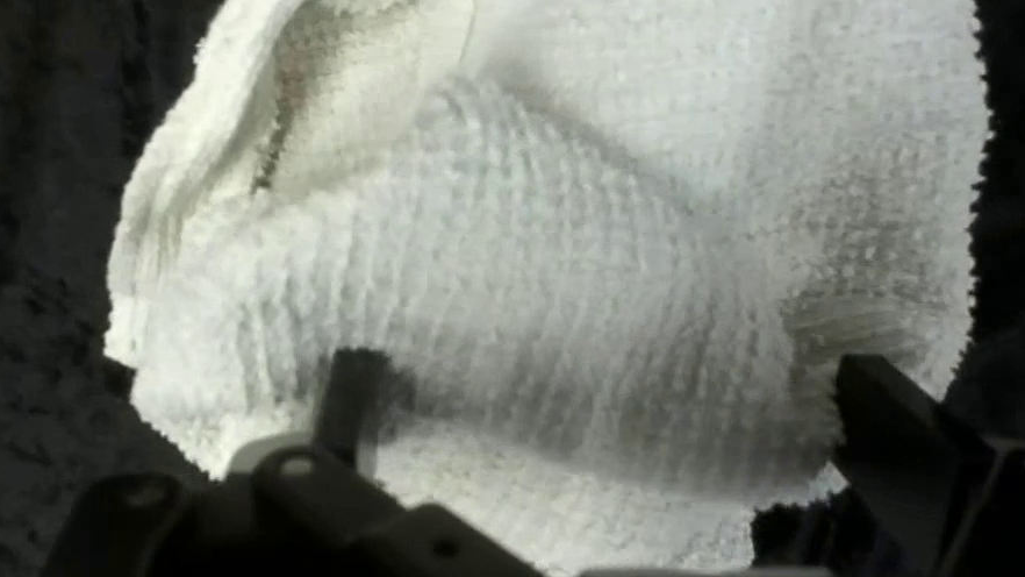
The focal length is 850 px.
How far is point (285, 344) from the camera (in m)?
0.148
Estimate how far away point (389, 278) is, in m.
0.144
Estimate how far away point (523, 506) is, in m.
0.161
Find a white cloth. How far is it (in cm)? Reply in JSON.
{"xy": [568, 140], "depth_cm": 15.0}
